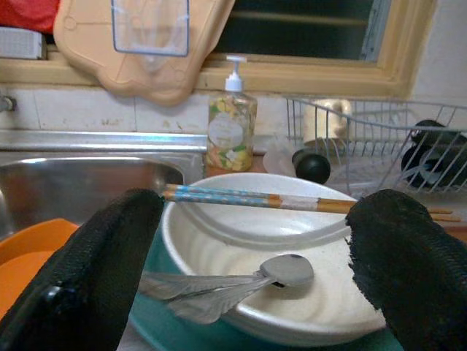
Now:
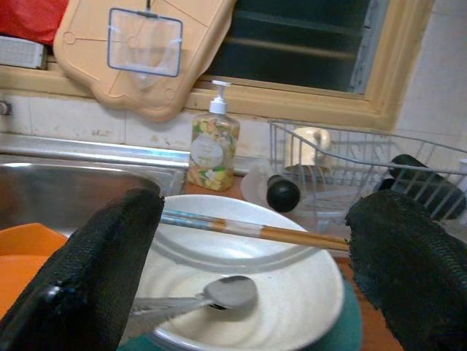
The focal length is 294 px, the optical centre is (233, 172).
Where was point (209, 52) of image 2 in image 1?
[216, 28]
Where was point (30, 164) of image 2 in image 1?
[42, 160]
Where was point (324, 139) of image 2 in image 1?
[346, 110]
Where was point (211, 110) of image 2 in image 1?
[227, 89]
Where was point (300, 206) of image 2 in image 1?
[331, 180]
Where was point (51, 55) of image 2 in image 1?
[51, 43]
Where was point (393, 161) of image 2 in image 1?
[416, 127]
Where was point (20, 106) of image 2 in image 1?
[24, 100]
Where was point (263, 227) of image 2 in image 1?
[318, 199]
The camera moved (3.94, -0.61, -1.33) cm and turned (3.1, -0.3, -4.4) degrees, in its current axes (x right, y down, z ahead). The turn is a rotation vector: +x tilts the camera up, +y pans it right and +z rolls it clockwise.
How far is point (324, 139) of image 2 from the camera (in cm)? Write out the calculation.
Same point in image 1: (346, 110)
Lens distortion: small
With the camera's turn undone = (346, 110) rotated by (-3.1, 0.3, 4.4) degrees = (351, 135)
Shift in x = 351 - 324 = 27 px
Pixels from centre = 351 - 233 = 118 px
Depth = (focal length × move right - pixels from centre × move ahead) / shift = (294 × 3.94 - 118 × (-1.33)) / 27 = (1158.36 - (-156.94)) / 27 = 1315.3 / 27 = 48.7 cm
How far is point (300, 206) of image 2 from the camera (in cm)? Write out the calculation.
Same point in image 1: (331, 180)
Lens distortion: small
With the camera's turn undone = (331, 180) rotated by (-3.1, 0.3, 4.4) degrees = (332, 204)
Shift in x = 332 - 300 = 32 px
Pixels from centre = 332 - 233 = 99 px
Depth = (focal length × move right - pixels from centre × move ahead) / shift = (294 × 3.94 - 99 × (-1.33)) / 32 = (1158.36 - (-131.67)) / 32 = 1290.03 / 32 = 40.3 cm
